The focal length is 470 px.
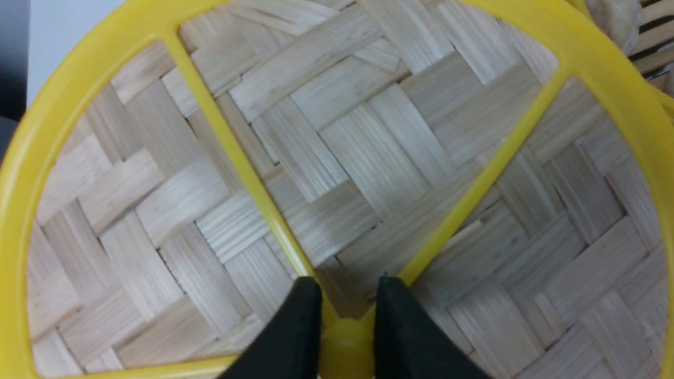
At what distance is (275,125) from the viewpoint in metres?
0.137

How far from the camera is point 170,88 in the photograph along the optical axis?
0.140m

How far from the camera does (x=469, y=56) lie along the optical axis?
0.136 m

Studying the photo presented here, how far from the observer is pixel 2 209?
0.448 feet

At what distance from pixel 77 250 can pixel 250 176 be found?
0.055 meters

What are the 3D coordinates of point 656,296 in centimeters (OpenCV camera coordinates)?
(8.5, 2.7, 12.7)

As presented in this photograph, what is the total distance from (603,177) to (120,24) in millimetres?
143

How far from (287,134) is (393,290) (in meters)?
0.056

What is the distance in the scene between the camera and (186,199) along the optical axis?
13.7 centimetres

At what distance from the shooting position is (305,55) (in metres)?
0.139

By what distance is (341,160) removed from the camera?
134mm

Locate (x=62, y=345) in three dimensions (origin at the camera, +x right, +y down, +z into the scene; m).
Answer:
(-0.079, 0.043, 0.136)

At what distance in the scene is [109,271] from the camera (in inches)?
5.37

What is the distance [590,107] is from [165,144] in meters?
0.120

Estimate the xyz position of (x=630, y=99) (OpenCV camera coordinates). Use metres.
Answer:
(0.079, -0.026, 0.129)

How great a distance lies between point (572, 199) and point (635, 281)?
0.089ft

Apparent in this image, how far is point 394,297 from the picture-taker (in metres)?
0.102

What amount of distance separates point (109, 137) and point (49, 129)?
0.057ft
